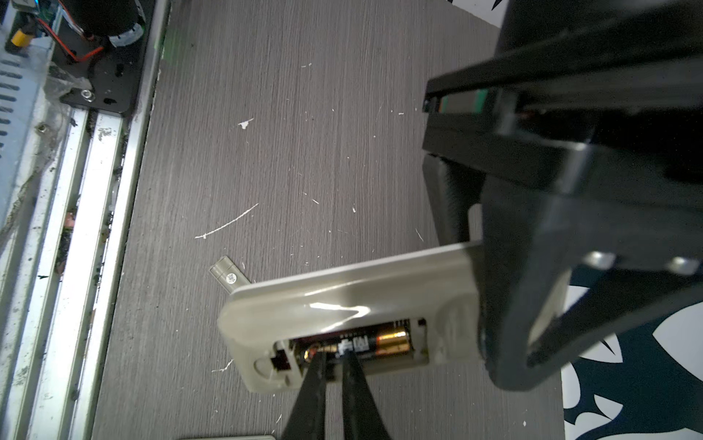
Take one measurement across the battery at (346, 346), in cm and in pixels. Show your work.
True size ≈ 4.3 cm
Edge pixels: (299, 355), (409, 335)
Apparent size = √((409 − 299)² + (355 − 335)²) = 112 px
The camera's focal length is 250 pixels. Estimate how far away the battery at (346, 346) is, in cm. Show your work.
Depth = focal length × true size ÷ apparent size = 250 × 4.3 ÷ 112 = 9.6 cm
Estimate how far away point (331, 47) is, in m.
0.375
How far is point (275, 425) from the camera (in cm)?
28.7
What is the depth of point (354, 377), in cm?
7.6
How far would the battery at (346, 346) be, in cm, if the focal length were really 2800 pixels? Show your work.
Depth = focal length × true size ÷ apparent size = 2800 × 4.3 ÷ 112 = 107.5 cm
